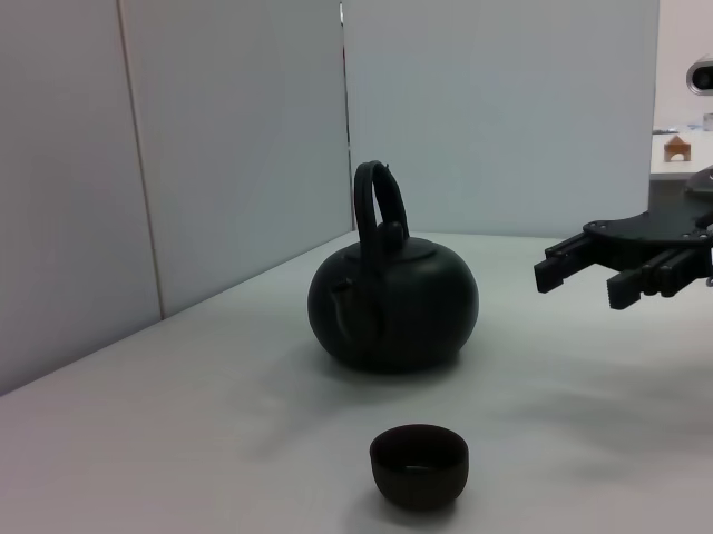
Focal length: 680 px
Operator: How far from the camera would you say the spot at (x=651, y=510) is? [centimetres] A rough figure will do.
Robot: 34 centimetres
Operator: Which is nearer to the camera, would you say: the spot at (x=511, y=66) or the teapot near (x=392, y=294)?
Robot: the teapot near (x=392, y=294)
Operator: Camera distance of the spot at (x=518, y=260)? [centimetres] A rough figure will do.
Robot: 79 centimetres
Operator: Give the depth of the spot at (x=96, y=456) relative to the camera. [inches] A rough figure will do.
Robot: 17 inches
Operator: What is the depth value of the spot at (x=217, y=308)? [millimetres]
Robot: 695 millimetres
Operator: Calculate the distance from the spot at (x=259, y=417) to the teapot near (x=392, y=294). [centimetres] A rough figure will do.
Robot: 12 centimetres
